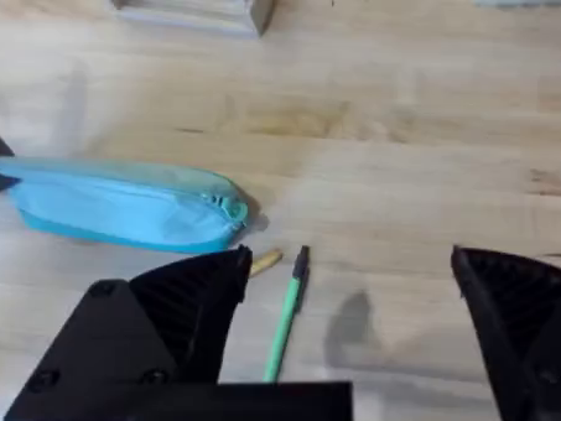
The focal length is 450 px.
Input: what depth is the bag at
Output: 0.391m.
Input: The green pen — depth?
Output: 0.422m.
Input: Need to know how long the bag is before moving on.
Output: 0.227m.
